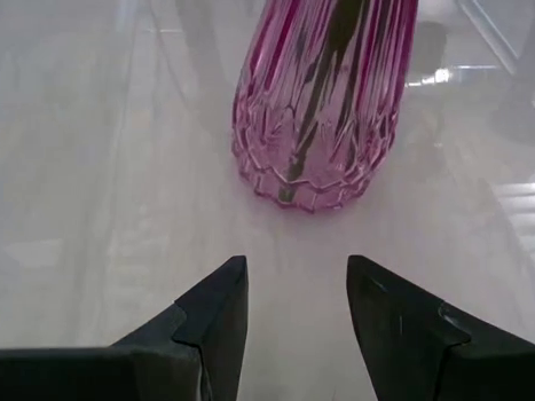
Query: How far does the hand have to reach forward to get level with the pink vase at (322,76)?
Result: 34 mm.
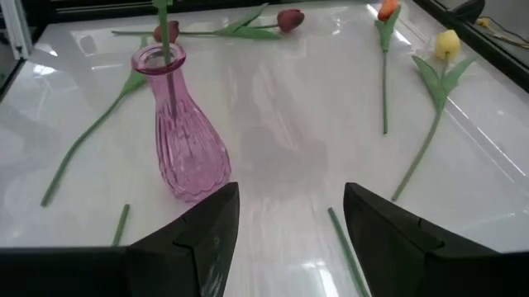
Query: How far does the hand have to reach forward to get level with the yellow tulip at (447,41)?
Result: 351 mm.
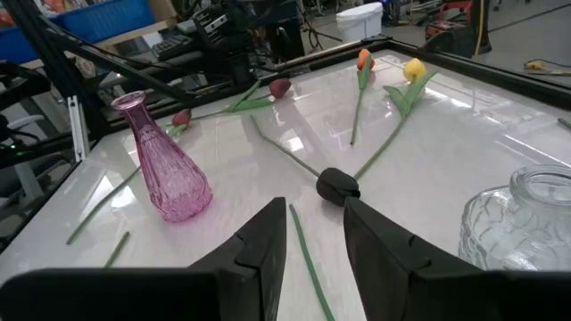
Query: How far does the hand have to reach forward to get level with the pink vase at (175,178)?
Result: 199 mm.
